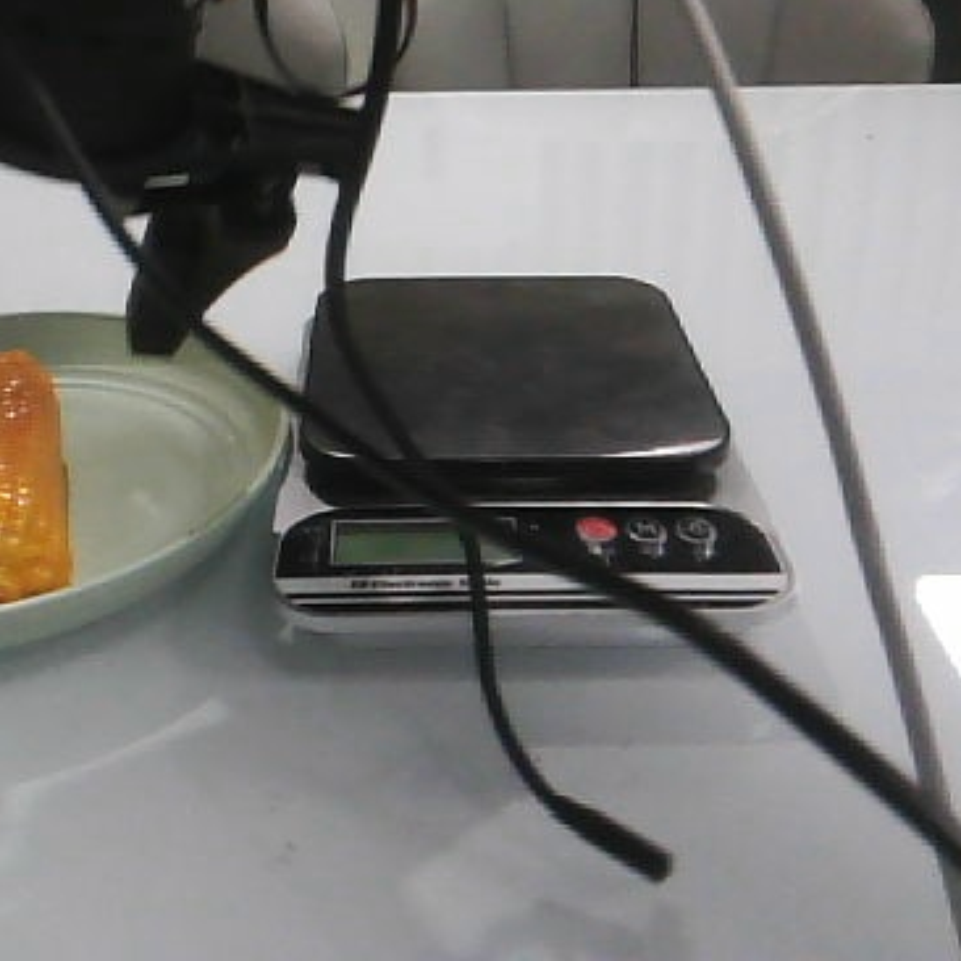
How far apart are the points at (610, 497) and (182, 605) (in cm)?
13.4
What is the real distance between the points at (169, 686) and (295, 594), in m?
0.045
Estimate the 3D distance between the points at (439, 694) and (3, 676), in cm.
12.3
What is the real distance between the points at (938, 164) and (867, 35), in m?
0.356
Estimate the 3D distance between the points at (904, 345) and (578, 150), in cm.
31.9
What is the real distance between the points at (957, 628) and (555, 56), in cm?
89.7
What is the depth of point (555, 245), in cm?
67.9
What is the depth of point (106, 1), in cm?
27.3
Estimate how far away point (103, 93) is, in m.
0.289
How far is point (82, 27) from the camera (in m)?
0.276
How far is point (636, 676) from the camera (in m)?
0.361
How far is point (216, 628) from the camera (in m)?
0.383
